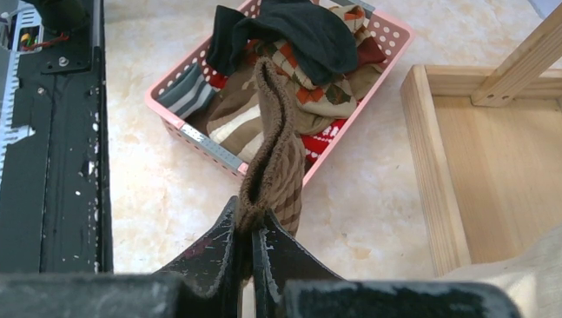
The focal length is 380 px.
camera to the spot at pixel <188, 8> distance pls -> About 59.9 cm.
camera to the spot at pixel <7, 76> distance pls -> About 50.9 cm.
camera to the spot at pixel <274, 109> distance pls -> About 12.8 cm.
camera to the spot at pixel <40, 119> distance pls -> About 47.9 cm.
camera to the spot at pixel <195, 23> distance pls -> About 58.4 cm.
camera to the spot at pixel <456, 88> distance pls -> About 52.4 cm.
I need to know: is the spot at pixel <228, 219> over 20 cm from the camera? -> Nope.
